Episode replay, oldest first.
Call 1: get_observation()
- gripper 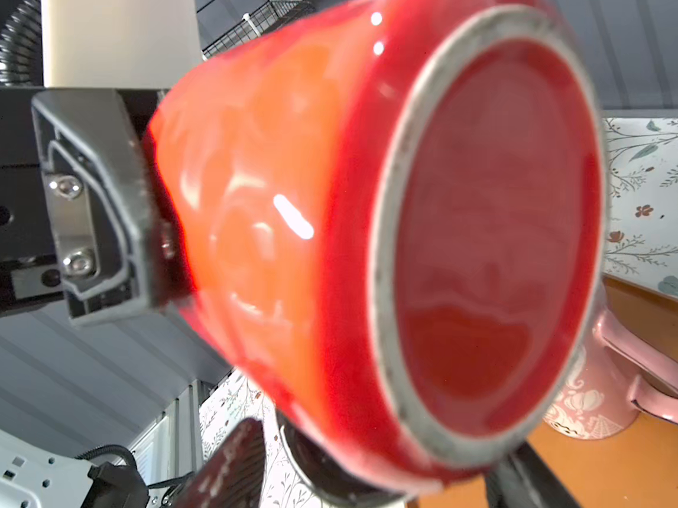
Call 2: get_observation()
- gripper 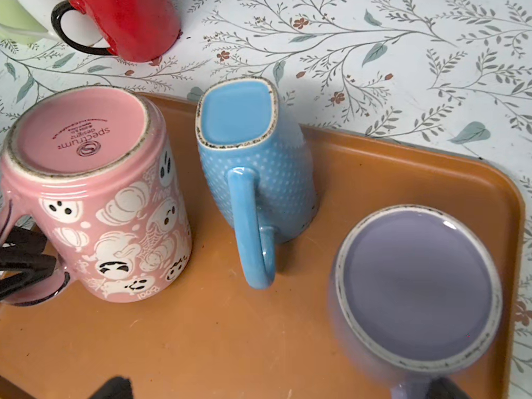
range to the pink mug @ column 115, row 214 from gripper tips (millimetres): 145
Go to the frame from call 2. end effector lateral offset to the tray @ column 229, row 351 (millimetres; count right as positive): -33
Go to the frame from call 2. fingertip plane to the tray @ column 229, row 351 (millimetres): 116
